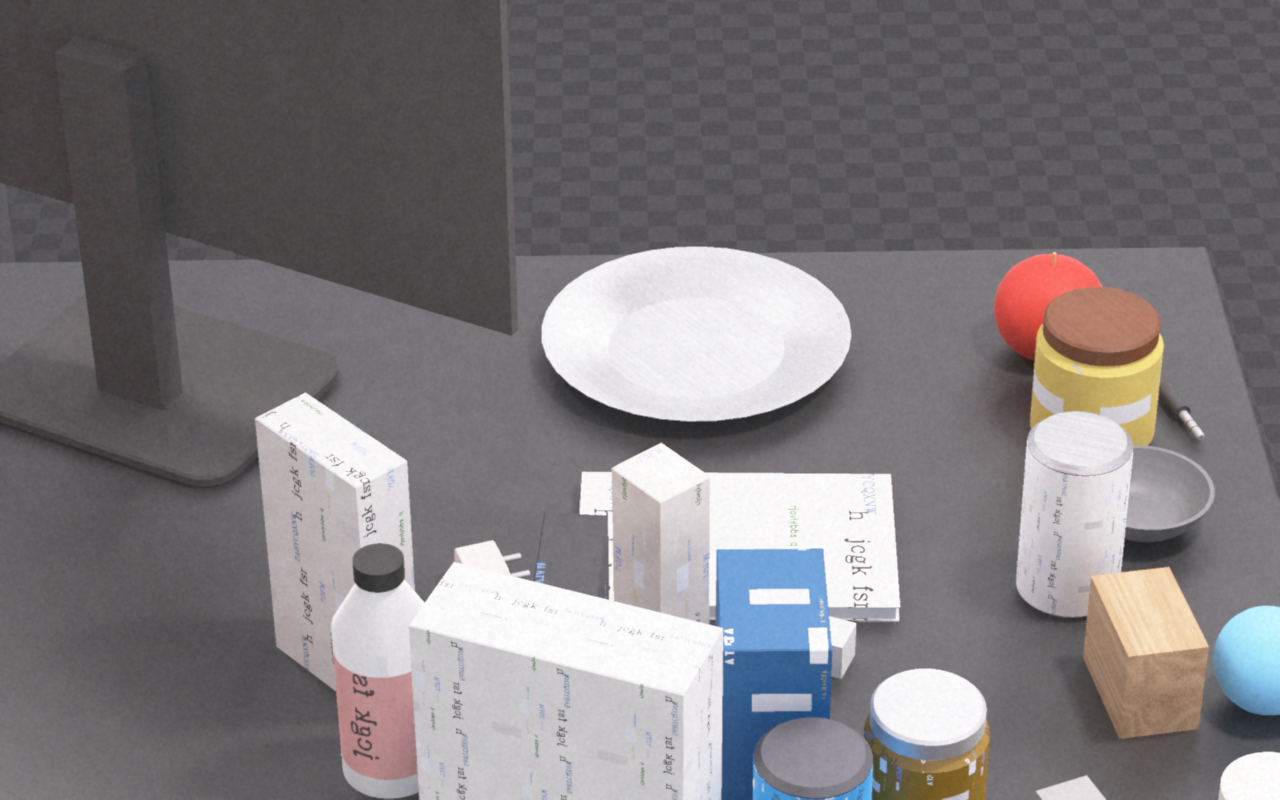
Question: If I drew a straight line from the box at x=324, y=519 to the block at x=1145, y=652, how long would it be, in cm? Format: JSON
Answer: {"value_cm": 50}

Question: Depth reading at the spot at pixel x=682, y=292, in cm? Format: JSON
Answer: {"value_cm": 235}

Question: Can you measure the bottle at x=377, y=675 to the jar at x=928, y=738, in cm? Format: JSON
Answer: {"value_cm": 32}

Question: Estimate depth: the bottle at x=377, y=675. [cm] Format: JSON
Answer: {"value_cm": 186}

